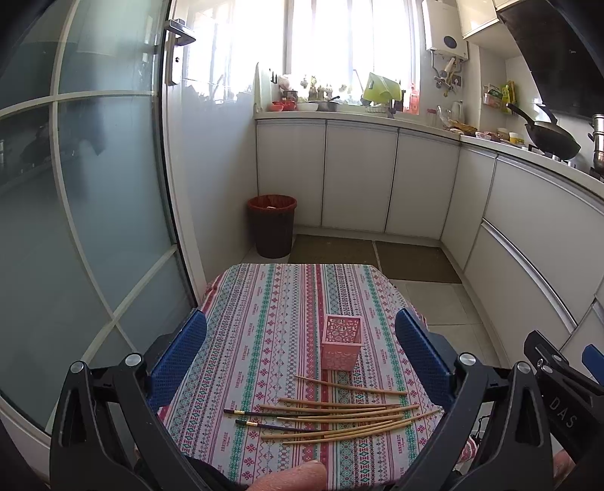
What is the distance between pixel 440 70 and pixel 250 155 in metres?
1.61

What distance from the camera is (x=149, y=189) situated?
40.3 centimetres

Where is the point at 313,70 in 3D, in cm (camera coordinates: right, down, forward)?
(9.1, -140.7, 146.9)

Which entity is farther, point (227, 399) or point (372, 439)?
point (227, 399)

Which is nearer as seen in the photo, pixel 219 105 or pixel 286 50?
pixel 219 105

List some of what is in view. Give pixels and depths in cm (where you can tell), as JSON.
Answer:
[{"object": "glass door", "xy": [94, 189]}, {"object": "pink perforated holder", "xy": [341, 342]}, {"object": "patterned tablecloth", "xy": [264, 321], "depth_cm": 56.4}, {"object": "dark red bin", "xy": [272, 225], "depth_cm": 118.7}]

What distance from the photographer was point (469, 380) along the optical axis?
0.05 metres

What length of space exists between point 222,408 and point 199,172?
2.346 ft

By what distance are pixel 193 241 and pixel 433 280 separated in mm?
1166

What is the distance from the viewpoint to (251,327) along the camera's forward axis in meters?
0.55

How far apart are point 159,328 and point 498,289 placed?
118.8 cm

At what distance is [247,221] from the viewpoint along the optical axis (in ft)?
4.24

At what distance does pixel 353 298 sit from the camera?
25.22 inches

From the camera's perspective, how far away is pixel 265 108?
1.21 m

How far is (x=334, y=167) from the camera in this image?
4.130 feet

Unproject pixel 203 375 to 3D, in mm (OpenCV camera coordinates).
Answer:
(-210, 273, 411)

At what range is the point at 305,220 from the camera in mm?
1461

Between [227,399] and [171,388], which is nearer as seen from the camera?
[171,388]
